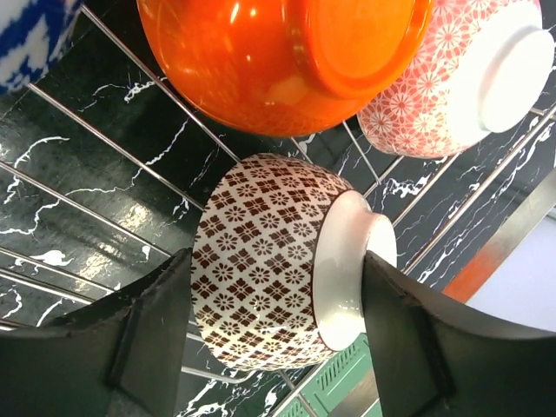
Suppose someone pokes the metal strip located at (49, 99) so it slides right in the picture; does it go away from the centre or toward the centre of the frame?
toward the centre
If you stood opposite the camera facing the lens, which side is the metal strip on, left or right?
right
